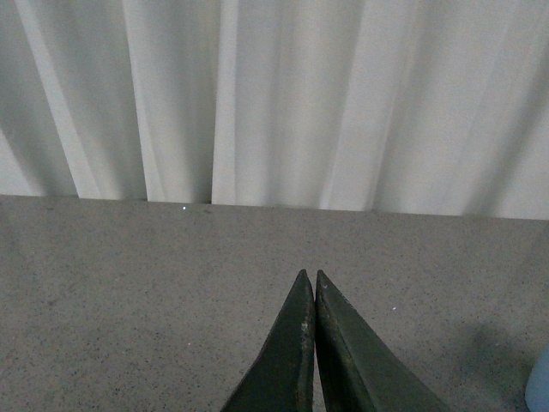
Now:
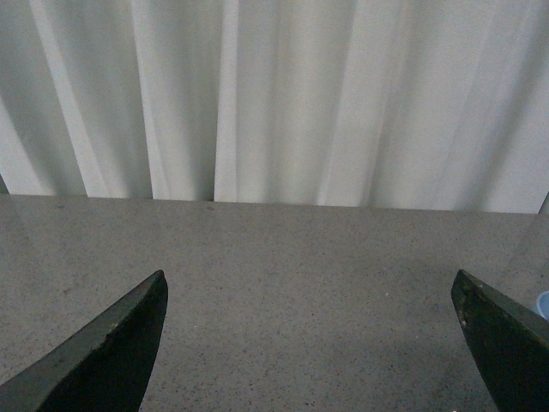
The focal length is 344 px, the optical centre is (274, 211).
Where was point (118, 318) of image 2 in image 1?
on the gripper
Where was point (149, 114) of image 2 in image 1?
[142, 112]
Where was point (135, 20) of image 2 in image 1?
[126, 11]
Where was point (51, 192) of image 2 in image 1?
[40, 193]
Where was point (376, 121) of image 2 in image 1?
[383, 122]
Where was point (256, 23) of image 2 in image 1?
[256, 16]
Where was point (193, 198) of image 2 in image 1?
[189, 200]
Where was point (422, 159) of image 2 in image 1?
[431, 162]
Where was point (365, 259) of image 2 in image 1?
[371, 269]
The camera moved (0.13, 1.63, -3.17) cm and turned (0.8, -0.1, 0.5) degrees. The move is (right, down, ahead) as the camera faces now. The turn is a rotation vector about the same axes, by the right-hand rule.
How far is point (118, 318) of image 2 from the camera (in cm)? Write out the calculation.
Match in image 1: it moves with the camera, so can't triangulate
Depth ~ 7.6 cm
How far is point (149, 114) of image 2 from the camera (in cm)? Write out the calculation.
Match in image 1: (142, 112)
Lens distortion: small
Corrected for the turn = (142, 112) rotated by (-0.8, 0.1, -0.5) degrees = (142, 118)
Shift in x = 142 - 149 = -7 px, too small to triangulate
Depth ~ 56.4 cm
